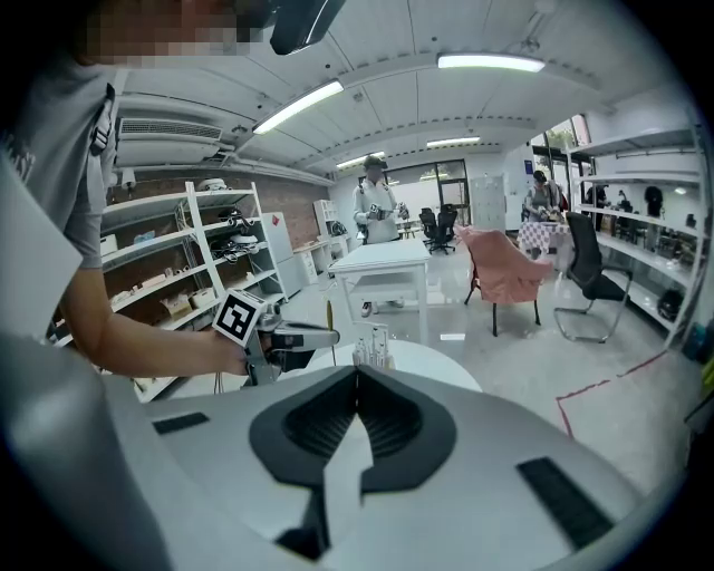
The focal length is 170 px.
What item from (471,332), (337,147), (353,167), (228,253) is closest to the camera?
(471,332)

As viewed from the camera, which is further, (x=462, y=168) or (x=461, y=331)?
(x=462, y=168)

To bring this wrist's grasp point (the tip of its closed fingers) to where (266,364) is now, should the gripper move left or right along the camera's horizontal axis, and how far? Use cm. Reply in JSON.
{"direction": "left", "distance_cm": 12.6}

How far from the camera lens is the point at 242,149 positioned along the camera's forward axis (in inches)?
76.94

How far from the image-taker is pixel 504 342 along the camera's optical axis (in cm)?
103.0

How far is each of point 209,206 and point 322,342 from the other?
2.891 metres

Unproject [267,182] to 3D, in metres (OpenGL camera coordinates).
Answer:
(-1.883, 2.101, -2.976)

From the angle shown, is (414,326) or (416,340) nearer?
(416,340)

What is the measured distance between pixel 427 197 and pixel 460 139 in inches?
70.02

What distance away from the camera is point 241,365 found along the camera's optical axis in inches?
8.58

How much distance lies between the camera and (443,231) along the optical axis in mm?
3367

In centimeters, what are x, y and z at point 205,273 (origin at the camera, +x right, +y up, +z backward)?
(-201.4, 11.2, -179.1)

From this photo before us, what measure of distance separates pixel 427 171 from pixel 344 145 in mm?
2383

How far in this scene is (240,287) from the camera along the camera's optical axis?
1.936 metres

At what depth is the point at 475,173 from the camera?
3556 mm

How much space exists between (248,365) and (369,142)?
4.079 m

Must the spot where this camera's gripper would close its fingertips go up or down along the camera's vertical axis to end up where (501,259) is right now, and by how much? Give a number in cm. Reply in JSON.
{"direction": "up", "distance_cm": 21.1}

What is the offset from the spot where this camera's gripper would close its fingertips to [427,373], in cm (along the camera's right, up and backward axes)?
(18.4, -17.3, -26.3)

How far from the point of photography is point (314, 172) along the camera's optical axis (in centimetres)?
417.9

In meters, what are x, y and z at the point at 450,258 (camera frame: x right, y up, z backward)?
(1.954, 0.504, -3.232)

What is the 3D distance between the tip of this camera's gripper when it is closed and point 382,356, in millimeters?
287

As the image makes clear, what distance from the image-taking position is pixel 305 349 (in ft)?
0.821

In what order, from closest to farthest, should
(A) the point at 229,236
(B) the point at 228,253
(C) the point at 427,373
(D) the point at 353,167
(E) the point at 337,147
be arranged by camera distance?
(C) the point at 427,373 → (B) the point at 228,253 → (A) the point at 229,236 → (E) the point at 337,147 → (D) the point at 353,167

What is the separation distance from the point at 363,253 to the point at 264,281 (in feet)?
7.022

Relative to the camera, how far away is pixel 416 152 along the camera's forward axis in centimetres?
381.4

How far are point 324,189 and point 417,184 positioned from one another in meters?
2.954
